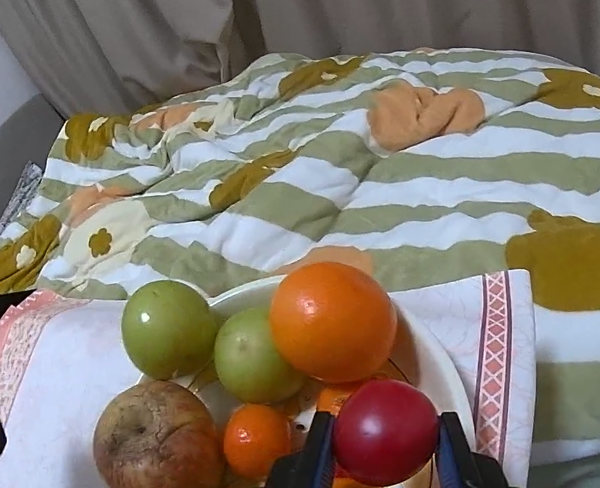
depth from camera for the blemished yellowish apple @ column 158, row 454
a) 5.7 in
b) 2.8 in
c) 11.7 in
a) 5.7 in
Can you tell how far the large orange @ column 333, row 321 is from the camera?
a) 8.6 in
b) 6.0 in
b) 6.0 in
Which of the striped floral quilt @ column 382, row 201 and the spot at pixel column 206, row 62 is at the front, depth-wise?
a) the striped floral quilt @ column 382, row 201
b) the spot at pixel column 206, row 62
a) the striped floral quilt @ column 382, row 201
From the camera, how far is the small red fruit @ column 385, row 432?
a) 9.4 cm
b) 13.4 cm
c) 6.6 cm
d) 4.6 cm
a) 9.4 cm
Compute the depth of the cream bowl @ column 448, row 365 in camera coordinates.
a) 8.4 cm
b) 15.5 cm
b) 15.5 cm
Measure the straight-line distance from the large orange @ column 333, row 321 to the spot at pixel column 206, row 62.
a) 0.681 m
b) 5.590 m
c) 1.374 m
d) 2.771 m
c) 1.374 m
